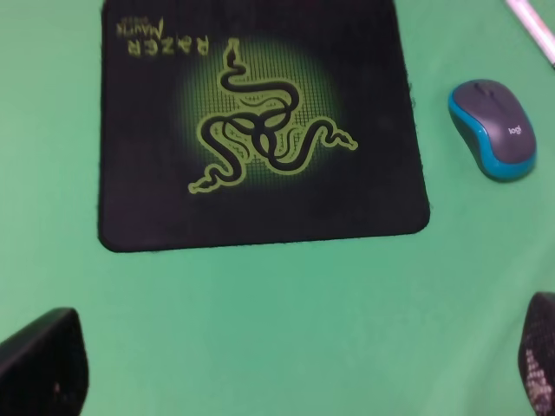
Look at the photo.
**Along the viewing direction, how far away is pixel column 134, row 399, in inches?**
Roughly 15.2 in

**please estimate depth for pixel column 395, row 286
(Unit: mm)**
Roughly 432 mm

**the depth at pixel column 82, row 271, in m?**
Roughly 0.409 m

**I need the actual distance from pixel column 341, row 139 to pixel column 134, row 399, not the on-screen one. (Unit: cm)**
Roughly 26.7 cm

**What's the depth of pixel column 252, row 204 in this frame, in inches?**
Roughly 17.2 in

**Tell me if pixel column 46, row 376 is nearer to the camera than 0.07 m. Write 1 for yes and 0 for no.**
0

